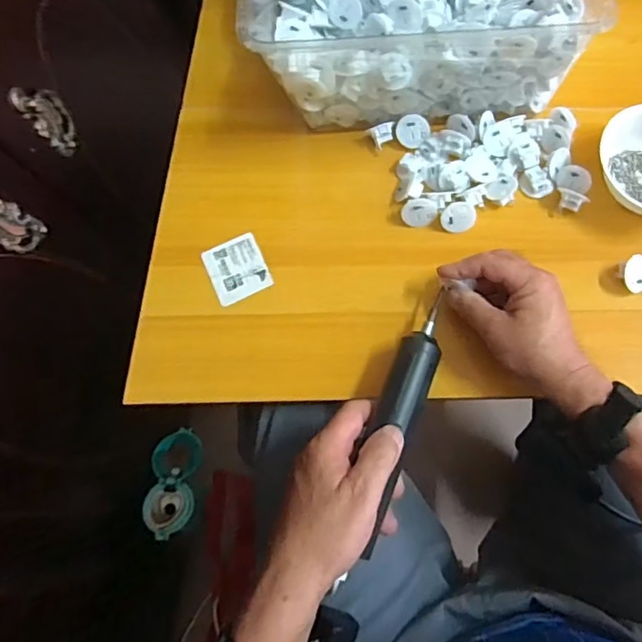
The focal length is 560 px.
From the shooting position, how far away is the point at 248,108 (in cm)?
59.1

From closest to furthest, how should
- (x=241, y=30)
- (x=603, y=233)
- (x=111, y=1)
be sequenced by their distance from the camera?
(x=241, y=30)
(x=603, y=233)
(x=111, y=1)

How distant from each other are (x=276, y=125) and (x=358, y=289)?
203mm

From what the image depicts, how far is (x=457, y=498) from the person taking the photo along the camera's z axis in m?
0.92

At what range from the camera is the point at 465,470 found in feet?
3.02

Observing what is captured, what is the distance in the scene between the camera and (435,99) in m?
0.50

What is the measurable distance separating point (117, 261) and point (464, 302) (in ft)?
1.40

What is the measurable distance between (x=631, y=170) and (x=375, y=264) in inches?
10.70

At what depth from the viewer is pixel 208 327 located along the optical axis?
0.53 meters

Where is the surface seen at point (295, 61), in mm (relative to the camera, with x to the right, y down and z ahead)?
(-19, -221, 459)

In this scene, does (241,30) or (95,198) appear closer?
(241,30)

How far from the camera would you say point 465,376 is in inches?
19.09

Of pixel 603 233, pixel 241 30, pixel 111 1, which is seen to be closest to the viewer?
pixel 241 30

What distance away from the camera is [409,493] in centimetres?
55.7

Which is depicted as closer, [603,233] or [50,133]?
[603,233]

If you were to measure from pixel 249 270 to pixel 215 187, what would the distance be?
9.8 cm

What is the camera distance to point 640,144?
498 millimetres

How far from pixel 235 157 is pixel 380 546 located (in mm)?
391

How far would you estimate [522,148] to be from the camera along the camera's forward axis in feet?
1.64

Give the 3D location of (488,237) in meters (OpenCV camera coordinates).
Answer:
(0.162, -0.082, 0.506)

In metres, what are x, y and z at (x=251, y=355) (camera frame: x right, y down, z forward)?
(-0.053, 0.024, 0.517)

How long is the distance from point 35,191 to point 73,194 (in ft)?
0.14

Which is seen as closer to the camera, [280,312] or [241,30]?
[241,30]
